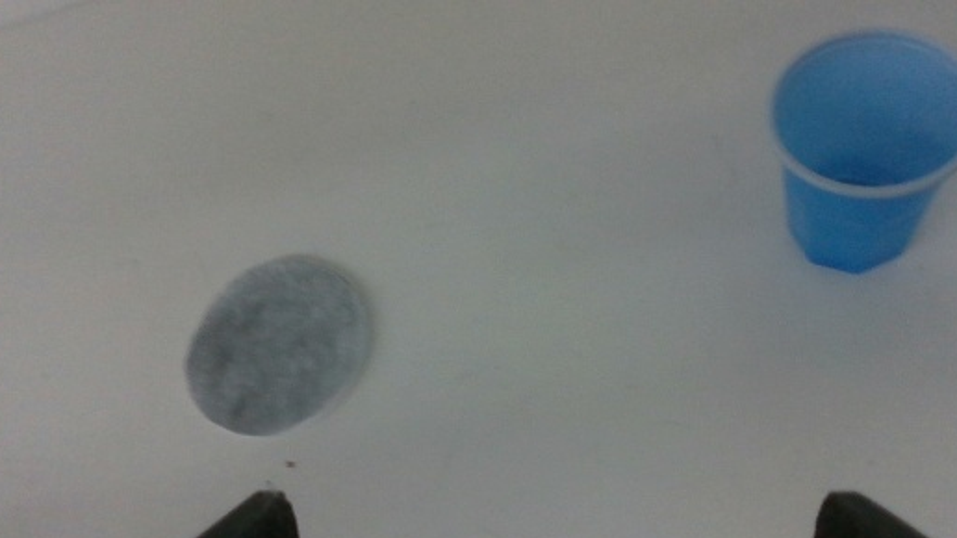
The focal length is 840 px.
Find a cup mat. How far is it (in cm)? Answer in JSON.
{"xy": [279, 344], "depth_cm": 39.3}
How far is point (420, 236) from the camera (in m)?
0.41
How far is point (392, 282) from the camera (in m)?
0.40
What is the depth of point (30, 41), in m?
0.55
